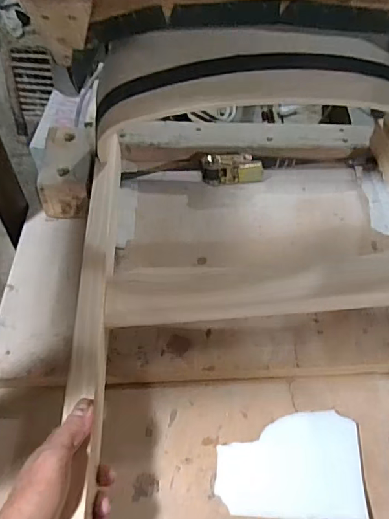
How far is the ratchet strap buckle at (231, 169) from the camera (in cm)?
81.6
